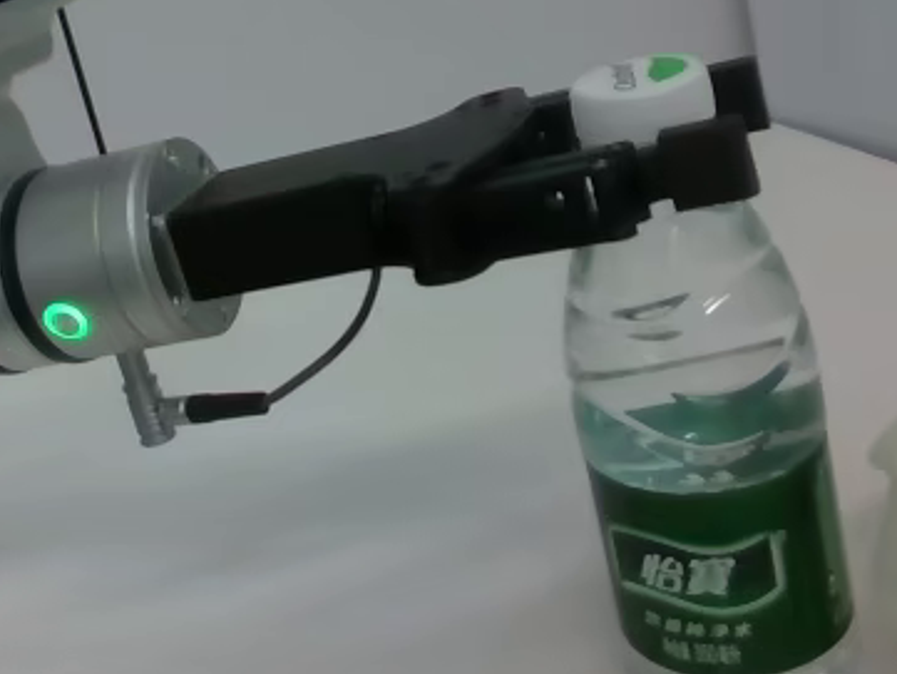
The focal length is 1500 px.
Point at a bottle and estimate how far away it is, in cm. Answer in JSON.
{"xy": [687, 334], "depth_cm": 35.2}
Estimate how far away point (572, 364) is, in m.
0.38
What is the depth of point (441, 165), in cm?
36.2
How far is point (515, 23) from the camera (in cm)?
81.2
